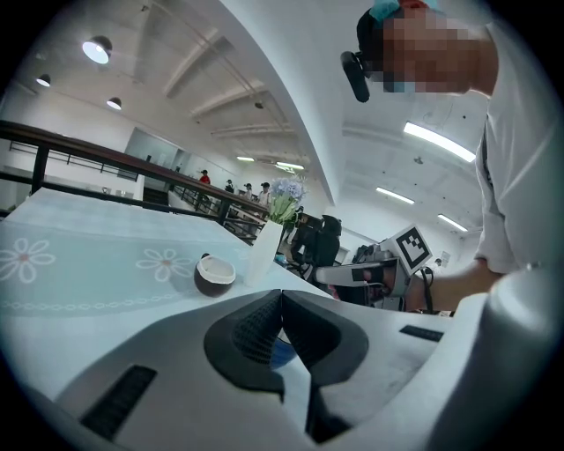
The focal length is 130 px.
How far away from the viewer does the point at (x=241, y=103) sit? Use cm.

284

The point at (x=347, y=240) to the point at (x=216, y=158), how far? Use cm.

671

what's the real distance the point at (x=211, y=173) to the point at (x=401, y=185)
Use cm.

760

